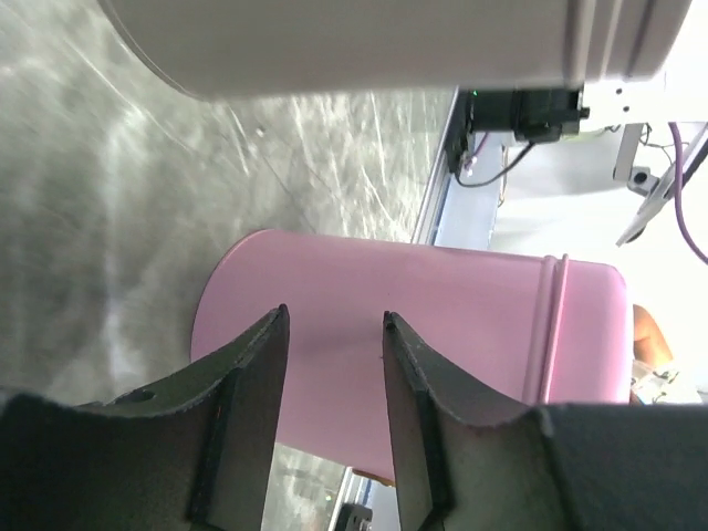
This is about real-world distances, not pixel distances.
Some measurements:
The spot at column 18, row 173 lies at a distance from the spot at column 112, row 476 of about 10.7 centimeters.
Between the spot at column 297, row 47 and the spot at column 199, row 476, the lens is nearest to the spot at column 199, row 476.
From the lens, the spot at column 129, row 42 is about 14.2 centimeters away.
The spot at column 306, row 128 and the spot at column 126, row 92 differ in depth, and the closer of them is the spot at column 126, row 92.
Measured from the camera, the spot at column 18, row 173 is 11.8 centimeters away.
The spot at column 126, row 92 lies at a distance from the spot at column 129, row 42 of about 1.6 centimeters.
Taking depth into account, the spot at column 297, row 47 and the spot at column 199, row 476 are 11.5 centimeters apart.
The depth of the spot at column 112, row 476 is 4.9 centimeters.
